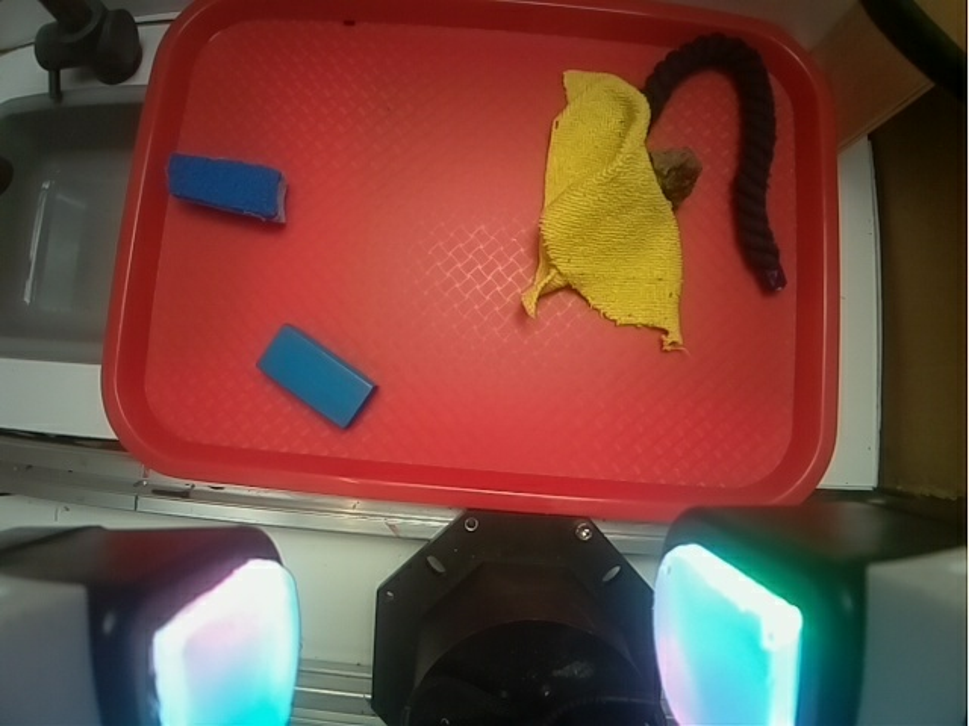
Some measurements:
> What size is the smooth lighter-blue block at (x=315, y=377) along its longest edge? [cm] Reply in plain English.
6.6 centimeters end to end.
> I'd like the distance from the camera to the blue sponge at (x=227, y=188). [cm] Reply in plain English.
It's roughly 28.8 centimeters from the lens.
> what's the real distance the smooth lighter-blue block at (x=315, y=377) to the yellow cloth at (x=610, y=227)
[cm] Reply in plain English.
approx 19.0 centimeters
